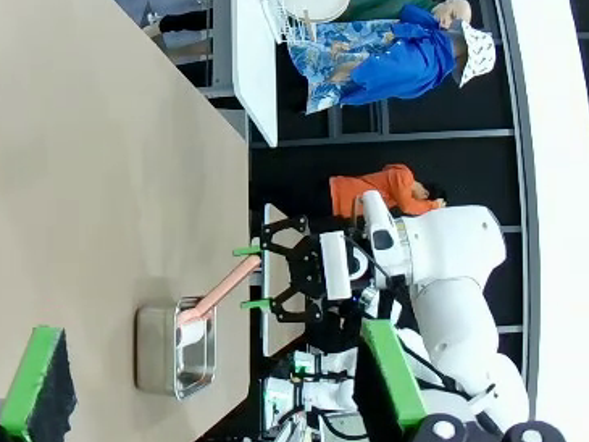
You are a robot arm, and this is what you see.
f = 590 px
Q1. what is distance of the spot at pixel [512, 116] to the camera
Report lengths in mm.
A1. 3544 mm

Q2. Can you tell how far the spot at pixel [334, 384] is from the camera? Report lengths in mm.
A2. 2486 mm

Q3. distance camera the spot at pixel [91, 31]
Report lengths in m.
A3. 0.575 m

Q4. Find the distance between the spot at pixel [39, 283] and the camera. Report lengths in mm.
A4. 472 mm

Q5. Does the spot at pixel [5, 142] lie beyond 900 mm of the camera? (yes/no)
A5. no

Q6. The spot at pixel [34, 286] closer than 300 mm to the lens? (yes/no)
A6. no

